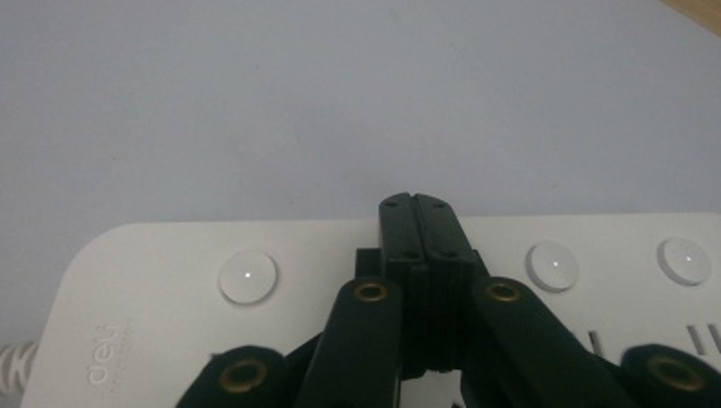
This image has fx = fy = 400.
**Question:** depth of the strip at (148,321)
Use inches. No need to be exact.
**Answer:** 4 inches

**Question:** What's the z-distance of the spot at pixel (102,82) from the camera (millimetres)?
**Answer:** 170 millimetres

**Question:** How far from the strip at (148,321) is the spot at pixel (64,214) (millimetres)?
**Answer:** 74 millimetres

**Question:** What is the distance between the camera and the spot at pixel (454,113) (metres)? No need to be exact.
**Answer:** 0.18 metres

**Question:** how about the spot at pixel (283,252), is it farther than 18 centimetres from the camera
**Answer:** no

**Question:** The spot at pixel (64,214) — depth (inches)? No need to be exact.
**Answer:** 6 inches

